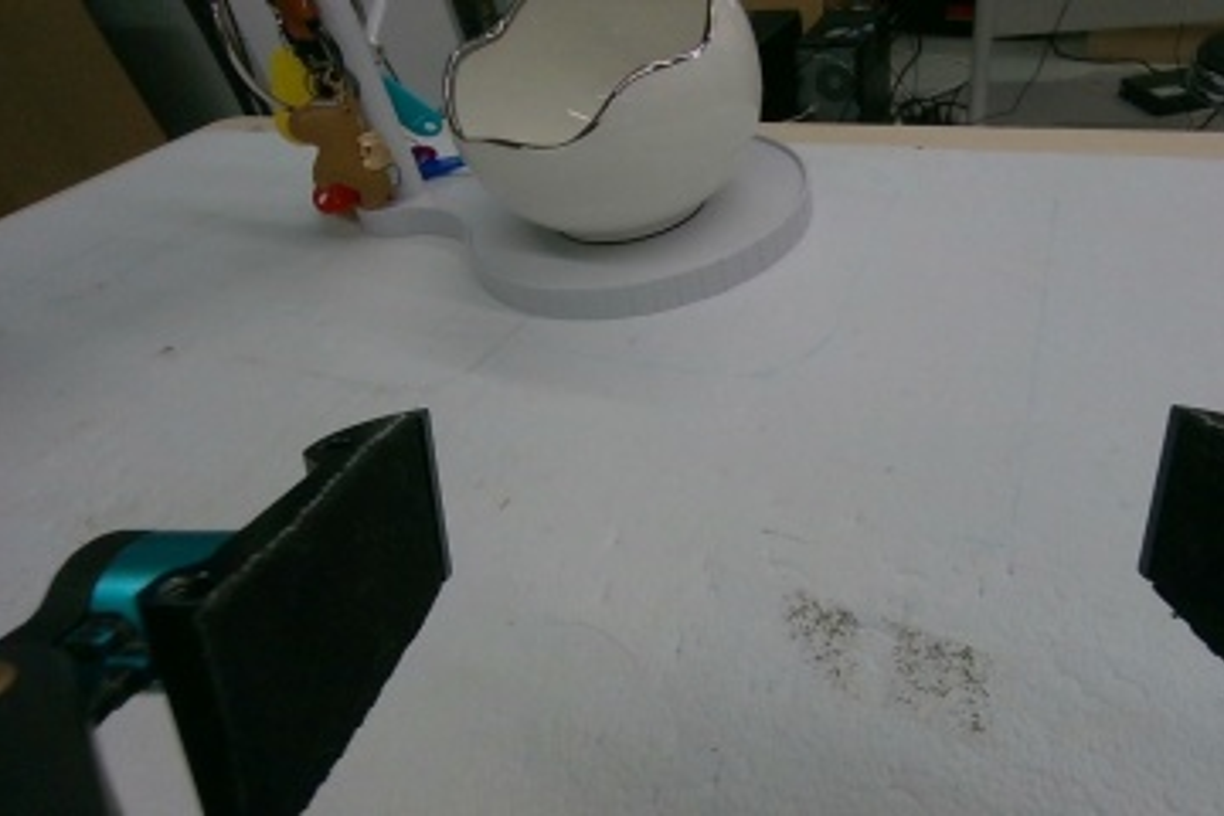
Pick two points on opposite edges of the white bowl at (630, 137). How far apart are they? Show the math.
Physical span ≈ 12.7 cm
Opposite edges: (450, 120), (756, 120)
Span in the image = 756 − 450 = 306 px
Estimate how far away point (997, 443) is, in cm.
22.4
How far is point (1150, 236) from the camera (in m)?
0.30
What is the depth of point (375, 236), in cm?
40.4
